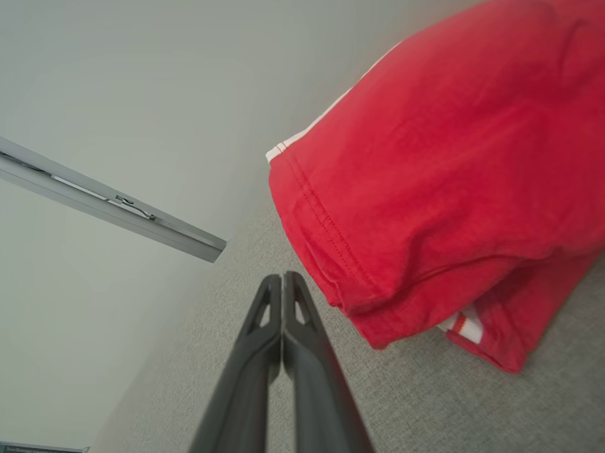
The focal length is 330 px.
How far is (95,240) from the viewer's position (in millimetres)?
693

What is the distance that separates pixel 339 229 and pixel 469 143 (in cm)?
6.4

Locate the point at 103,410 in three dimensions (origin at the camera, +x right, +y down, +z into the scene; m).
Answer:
(-0.655, 0.603, 0.983)

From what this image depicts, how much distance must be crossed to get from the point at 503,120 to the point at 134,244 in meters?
0.75

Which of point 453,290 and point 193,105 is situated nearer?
point 453,290

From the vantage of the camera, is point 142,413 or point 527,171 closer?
point 527,171

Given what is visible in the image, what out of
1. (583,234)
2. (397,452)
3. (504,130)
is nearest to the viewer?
(583,234)

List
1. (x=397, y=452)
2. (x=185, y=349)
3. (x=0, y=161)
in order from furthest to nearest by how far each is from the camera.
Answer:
(x=0, y=161)
(x=185, y=349)
(x=397, y=452)

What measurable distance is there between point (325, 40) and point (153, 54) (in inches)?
11.99

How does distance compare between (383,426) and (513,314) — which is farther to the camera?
(383,426)

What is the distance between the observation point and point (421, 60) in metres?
0.17

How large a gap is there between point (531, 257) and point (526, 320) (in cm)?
4.0

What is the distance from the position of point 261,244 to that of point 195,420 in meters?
0.19

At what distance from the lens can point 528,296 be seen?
0.464ft

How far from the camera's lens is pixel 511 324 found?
139mm

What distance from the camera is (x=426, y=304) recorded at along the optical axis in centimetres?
14.0

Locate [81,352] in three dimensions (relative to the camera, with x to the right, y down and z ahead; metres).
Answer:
(-0.612, 0.349, 0.840)

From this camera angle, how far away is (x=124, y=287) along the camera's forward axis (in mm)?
775

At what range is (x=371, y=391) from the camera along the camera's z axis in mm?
184

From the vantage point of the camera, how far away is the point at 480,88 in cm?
14.5

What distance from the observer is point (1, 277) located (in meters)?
0.67

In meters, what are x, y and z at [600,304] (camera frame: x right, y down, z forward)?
(0.120, 0.031, 0.135)

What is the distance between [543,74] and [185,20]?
577 millimetres
